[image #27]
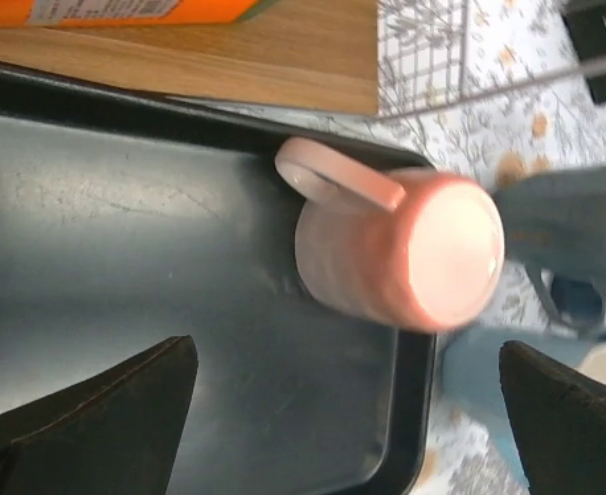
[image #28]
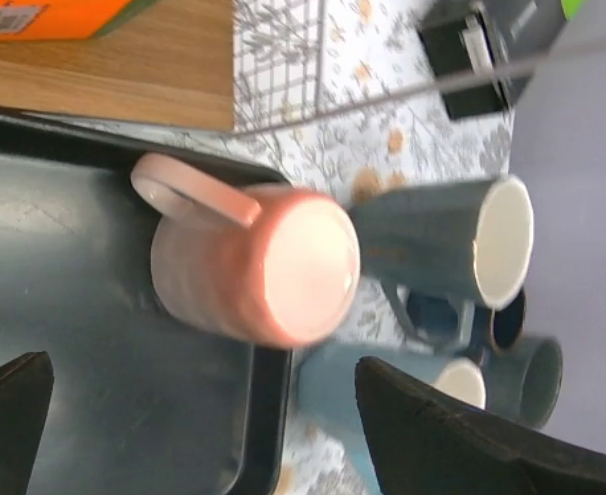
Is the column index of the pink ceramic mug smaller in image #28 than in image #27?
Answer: yes
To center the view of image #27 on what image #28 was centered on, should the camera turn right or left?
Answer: right
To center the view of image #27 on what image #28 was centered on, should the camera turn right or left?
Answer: right
